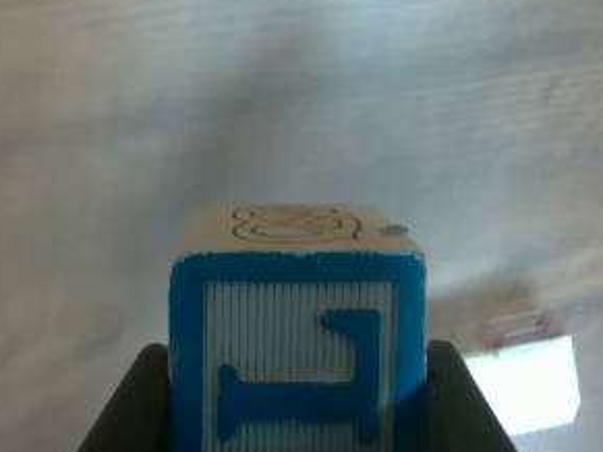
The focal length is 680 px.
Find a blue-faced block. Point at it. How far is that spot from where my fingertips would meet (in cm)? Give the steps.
Where the fingertips would meet: pixel (280, 382), depth ≈ 9.5 cm
Blue-faced block: pixel (299, 276), depth ≈ 7.5 cm
Forward = object depth − fingertip depth = 7.5 − 9.5 = -2.0 cm
Right of the fingertips ≈ 0.2 cm
Down from the fingertips ≈ -1.9 cm
Straight-line distance = √(forward² + right² + down²) = √((-2.0)² + 0.2² + (-1.9)²) = 2.8 cm
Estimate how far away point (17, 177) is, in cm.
28.3
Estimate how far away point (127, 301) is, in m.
0.29
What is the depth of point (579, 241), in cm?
28.5
